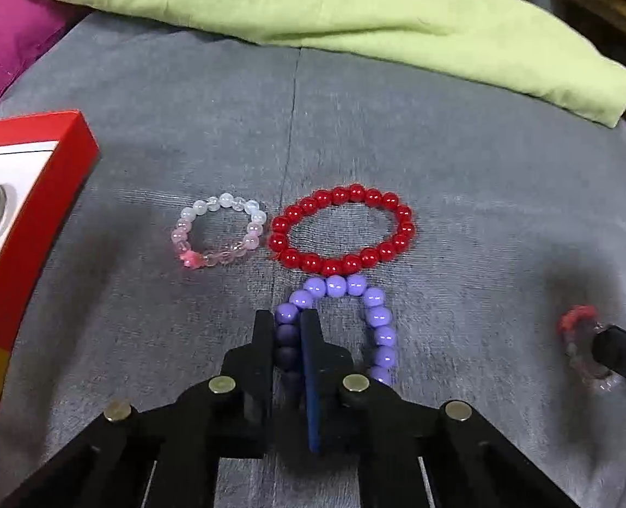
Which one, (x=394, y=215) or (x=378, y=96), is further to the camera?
(x=378, y=96)

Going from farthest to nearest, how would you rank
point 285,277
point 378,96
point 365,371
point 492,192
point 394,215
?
point 378,96, point 492,192, point 394,215, point 285,277, point 365,371

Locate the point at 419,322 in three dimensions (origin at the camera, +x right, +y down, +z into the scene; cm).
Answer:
(4.7, 3.0, 14.0)

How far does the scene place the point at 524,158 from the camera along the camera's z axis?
0.737 feet

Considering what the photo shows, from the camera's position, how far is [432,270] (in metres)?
0.155

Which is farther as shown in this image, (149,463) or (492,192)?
(492,192)

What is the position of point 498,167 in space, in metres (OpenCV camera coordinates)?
(0.136, -0.060, 0.210)

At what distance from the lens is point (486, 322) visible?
142 millimetres

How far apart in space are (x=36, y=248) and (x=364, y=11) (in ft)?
1.091

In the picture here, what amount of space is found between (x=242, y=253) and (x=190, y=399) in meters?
0.087

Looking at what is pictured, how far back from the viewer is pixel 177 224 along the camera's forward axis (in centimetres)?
15.6

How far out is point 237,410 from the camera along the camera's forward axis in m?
0.076

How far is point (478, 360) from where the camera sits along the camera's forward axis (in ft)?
0.429

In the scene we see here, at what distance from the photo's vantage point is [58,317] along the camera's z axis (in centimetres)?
11.7

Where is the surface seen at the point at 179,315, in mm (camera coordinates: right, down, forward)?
(-55, 26, 130)

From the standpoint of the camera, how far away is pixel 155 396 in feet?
0.359

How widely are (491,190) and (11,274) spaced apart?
0.879 feet

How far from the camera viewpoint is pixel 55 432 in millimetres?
90

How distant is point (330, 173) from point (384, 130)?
0.203 feet

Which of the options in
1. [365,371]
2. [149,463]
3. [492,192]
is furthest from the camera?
[492,192]

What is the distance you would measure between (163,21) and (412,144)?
284 millimetres

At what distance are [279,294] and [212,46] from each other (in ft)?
0.875

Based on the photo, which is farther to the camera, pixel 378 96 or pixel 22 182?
pixel 378 96
